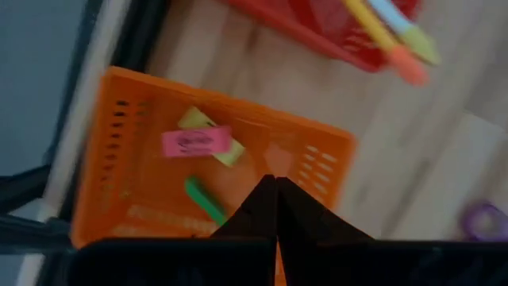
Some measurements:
Assuming x increases rightward, does the orange bin seen at (135, 203) have a smaller x-coordinate than the image's centre pixel?
Answer: yes
In top-left-origin pixel coordinates, would checking whether the y of the green eraser seen at (196, 191) exceeds the y of the yellow-green eraser seen at (194, 119) return true?
Answer: yes
